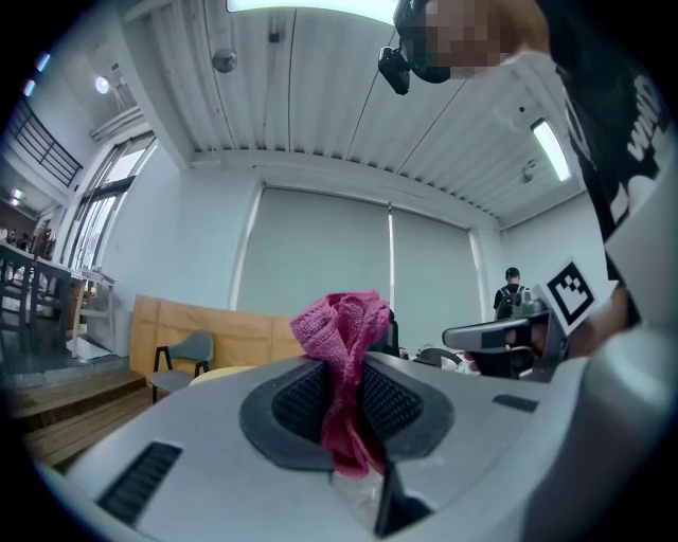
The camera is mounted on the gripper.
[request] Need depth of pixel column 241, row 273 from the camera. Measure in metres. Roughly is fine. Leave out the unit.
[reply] 1.56
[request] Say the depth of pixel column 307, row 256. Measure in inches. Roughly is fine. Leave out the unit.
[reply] 70
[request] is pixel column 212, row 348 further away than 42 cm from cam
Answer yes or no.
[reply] yes
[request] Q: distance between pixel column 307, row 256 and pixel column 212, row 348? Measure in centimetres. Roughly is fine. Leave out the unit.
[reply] 131
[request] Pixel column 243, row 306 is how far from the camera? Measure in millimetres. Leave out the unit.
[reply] 1498
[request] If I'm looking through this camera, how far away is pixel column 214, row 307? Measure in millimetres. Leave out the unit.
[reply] 1273
